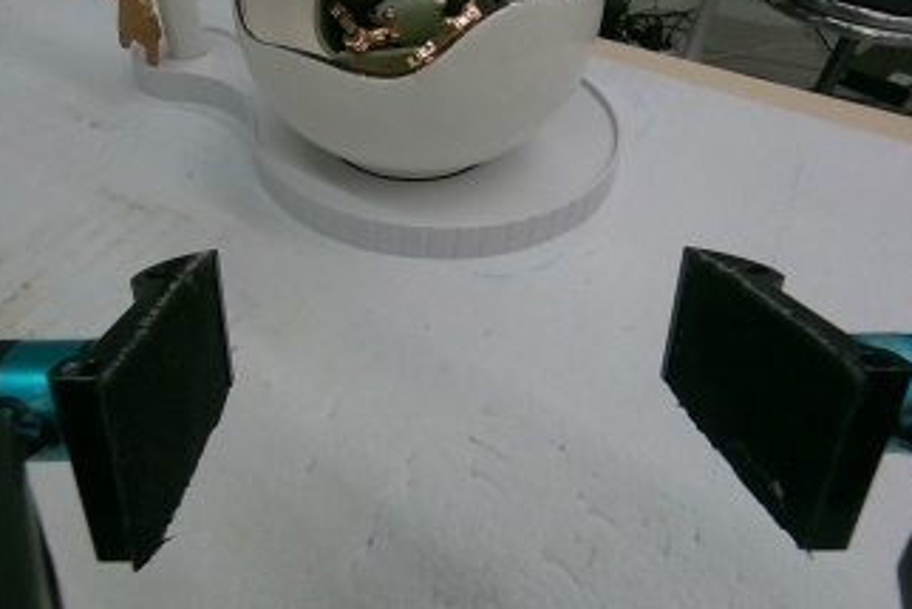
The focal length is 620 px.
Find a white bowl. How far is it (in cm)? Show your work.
Location: (423, 123)
Endpoints: (256, 80), (579, 80)
Span in the image = 579 - 256 = 323 px
True span ≈ 11.4 cm
Distance from the camera = focal length × true span / span in the image = 620 × 11.4 / 323 = 21.9 cm
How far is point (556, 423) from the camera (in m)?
0.187
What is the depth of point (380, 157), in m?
0.222
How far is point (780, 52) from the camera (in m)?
1.744
